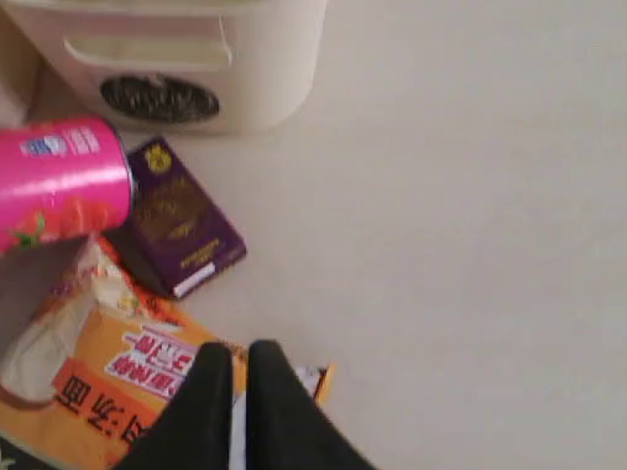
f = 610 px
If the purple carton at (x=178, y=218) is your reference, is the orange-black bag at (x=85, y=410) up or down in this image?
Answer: down
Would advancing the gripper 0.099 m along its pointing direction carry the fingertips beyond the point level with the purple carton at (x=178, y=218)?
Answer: no
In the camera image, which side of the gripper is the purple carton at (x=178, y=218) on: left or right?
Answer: left
